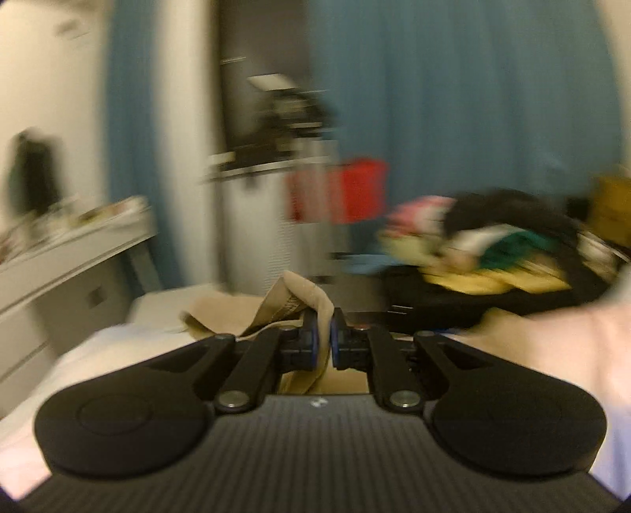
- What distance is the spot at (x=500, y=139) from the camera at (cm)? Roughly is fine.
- Approximately 107 cm.
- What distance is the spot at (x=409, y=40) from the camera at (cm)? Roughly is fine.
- Approximately 102 cm.
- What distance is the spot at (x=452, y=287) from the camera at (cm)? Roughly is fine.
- Approximately 80 cm.
